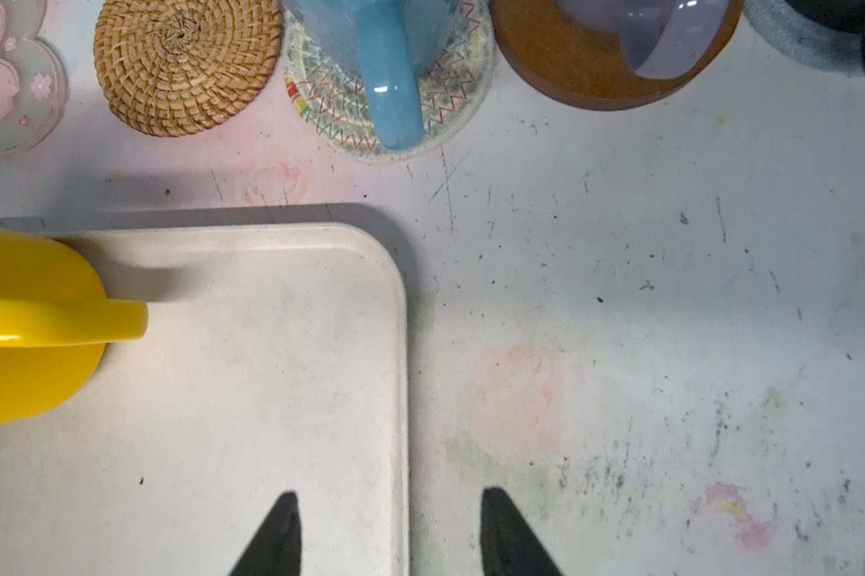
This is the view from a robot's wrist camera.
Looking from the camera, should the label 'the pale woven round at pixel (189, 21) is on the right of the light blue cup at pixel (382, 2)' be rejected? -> yes
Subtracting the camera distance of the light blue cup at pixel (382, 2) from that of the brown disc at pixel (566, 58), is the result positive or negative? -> positive
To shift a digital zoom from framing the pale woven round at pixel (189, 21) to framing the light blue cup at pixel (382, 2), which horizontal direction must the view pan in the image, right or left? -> right
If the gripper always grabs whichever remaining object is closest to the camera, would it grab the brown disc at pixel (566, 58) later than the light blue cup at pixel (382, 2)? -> yes
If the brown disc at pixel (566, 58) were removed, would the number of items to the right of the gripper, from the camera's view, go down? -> yes
